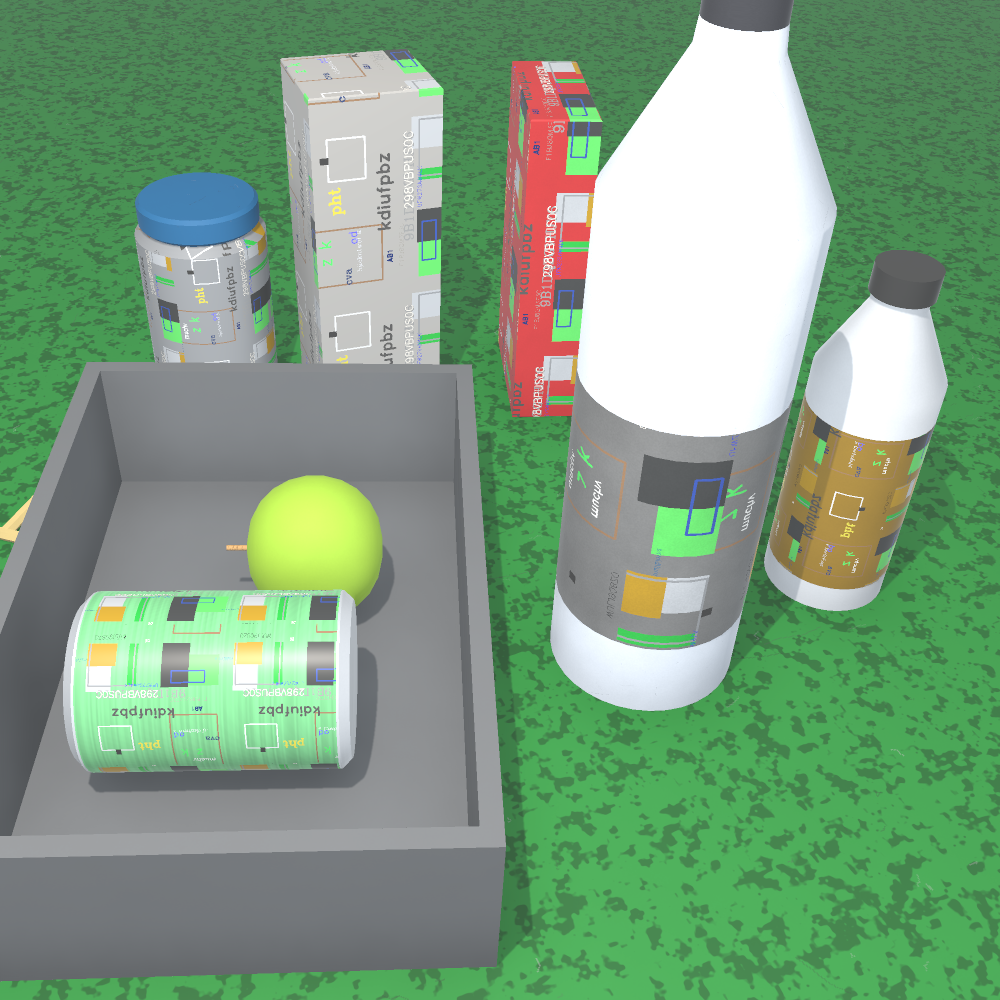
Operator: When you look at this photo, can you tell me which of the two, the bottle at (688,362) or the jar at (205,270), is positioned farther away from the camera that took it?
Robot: The jar
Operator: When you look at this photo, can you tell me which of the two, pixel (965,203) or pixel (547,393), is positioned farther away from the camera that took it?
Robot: Pixel (965,203)
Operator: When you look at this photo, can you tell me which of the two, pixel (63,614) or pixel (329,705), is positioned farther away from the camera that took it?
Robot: Pixel (63,614)
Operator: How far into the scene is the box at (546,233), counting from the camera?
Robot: Approx. 64.8 centimeters
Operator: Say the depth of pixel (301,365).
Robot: Approx. 62.1 centimeters
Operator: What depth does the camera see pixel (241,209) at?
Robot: Approx. 63.4 centimeters
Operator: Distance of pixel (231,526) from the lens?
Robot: Approx. 62.8 centimeters
